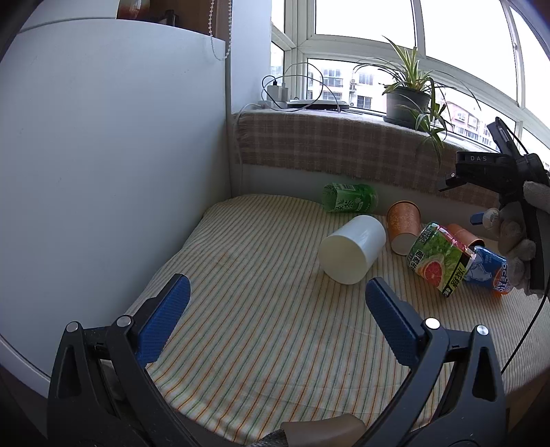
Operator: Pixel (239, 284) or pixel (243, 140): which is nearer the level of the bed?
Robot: Pixel (239, 284).
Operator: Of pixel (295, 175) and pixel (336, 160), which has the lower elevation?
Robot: Pixel (295, 175).
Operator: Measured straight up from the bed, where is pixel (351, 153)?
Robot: ~11.4 cm.
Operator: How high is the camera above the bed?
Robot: ~21.5 cm.
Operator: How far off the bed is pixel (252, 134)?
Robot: ~13.2 cm.
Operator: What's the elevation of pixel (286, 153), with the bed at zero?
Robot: ~9.2 cm.
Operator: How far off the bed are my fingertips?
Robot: ~11.7 cm.
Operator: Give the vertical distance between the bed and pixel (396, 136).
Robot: ~17.3 cm.
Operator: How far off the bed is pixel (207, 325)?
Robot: ~0.0 cm.
